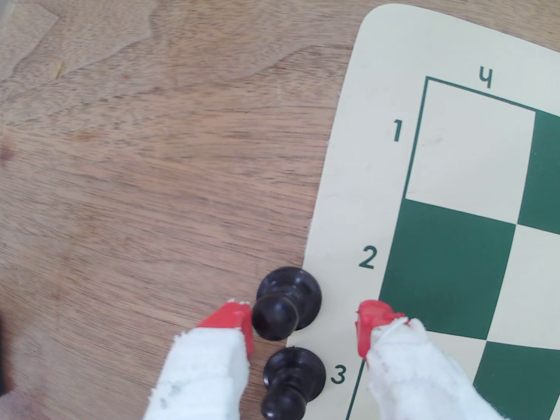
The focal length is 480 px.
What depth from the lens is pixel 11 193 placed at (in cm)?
15.3

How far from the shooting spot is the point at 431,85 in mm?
133

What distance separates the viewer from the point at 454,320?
0.439 ft

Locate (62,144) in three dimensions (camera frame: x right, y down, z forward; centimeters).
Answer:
(-7.7, -2.3, 14.9)

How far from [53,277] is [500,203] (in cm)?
15.1

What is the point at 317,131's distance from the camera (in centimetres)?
13.8

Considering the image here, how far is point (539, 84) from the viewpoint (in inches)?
5.04

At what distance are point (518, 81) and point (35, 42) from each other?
174 mm

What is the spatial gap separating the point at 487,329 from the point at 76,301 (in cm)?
13.6

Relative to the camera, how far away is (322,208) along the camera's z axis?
13.8cm

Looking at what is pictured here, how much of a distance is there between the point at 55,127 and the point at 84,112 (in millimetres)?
14

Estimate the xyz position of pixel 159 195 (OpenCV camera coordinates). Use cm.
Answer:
(-3.8, -0.5, 14.5)

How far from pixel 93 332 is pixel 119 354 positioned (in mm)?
12

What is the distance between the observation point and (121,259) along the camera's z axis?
147 mm

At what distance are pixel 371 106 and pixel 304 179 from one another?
29mm

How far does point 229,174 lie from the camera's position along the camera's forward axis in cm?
14.2

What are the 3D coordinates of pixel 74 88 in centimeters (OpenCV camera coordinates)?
(-7.3, -4.3, 14.8)

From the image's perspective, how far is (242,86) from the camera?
14.1cm
